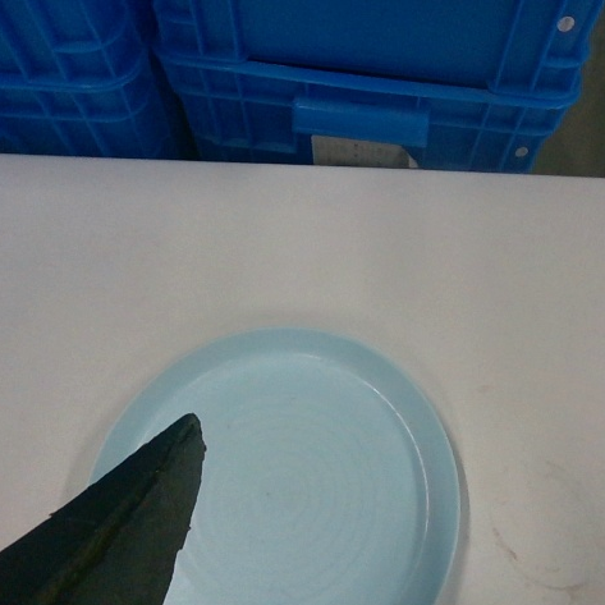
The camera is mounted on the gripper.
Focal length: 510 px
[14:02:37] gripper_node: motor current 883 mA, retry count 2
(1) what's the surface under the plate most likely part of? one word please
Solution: table
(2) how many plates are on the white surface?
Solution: just one
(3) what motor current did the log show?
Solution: 883 mA
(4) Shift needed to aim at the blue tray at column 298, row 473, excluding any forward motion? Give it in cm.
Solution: 4.7 centimeters to the left and 13.7 centimeters down, roughly.
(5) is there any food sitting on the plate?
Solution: no, the plate is empty.
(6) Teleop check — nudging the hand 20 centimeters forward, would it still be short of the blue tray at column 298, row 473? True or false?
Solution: false
